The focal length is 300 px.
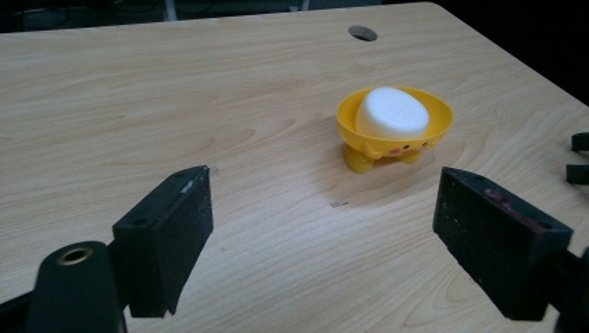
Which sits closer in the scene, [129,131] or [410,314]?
[410,314]

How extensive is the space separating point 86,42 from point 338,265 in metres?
0.39

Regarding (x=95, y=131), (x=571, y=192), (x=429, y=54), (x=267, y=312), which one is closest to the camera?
(x=267, y=312)

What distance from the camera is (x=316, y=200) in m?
0.28

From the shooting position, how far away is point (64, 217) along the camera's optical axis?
23.1 centimetres

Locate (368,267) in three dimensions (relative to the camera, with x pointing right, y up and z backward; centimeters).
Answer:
(6.1, -8.2, -24.7)

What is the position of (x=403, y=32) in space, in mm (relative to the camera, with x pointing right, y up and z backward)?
(191, 236, -526)

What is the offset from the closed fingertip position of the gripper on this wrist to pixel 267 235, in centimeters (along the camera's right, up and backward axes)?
(-3.2, -4.9, -13.7)

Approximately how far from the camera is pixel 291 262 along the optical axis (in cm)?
23.9

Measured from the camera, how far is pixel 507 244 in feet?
0.23

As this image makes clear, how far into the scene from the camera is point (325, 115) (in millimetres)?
354

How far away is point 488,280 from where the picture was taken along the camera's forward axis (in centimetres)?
7.5

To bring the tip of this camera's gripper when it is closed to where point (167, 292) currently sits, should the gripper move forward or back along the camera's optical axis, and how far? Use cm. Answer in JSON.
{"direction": "back", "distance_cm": 4.5}

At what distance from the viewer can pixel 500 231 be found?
7.1 cm

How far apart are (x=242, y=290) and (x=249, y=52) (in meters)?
0.31

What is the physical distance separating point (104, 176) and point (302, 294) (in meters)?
0.19

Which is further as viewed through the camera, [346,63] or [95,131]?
[346,63]

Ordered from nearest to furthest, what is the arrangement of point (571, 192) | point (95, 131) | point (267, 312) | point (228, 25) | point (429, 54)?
point (267, 312) < point (95, 131) < point (571, 192) < point (228, 25) < point (429, 54)

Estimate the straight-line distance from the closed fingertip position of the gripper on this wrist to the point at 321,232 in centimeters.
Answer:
15.5

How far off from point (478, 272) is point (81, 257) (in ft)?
0.31

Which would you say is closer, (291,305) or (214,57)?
(291,305)

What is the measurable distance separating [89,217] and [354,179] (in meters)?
0.23

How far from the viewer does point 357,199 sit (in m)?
0.29

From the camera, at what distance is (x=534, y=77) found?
50.0 centimetres

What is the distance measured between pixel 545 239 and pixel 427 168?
0.28 metres

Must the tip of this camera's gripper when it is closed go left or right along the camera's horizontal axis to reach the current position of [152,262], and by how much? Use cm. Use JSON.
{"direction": "left", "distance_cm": 4.1}

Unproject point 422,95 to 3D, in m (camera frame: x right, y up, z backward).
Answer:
(0.136, 0.076, -0.318)
